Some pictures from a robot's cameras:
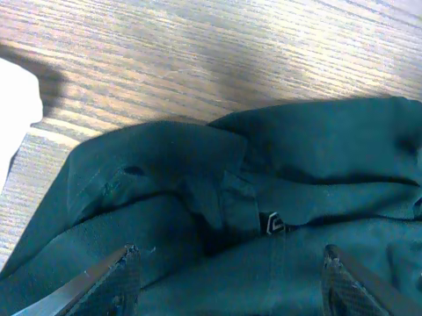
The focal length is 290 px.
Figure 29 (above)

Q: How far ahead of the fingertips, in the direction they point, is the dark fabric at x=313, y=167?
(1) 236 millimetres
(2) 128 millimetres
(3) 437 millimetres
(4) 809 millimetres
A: 2
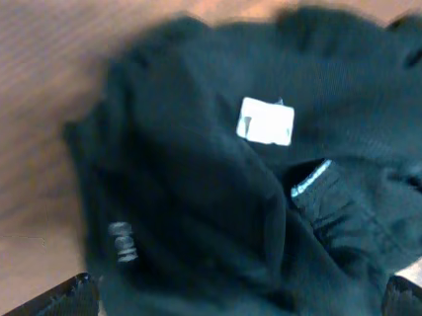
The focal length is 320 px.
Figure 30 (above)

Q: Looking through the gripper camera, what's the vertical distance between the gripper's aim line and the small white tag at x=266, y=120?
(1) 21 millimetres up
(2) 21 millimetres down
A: 1
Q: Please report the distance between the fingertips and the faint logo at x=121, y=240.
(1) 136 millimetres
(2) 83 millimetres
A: 2
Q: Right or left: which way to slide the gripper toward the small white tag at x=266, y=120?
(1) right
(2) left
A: 1
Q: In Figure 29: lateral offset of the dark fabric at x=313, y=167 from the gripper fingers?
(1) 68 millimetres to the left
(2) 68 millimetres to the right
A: 2
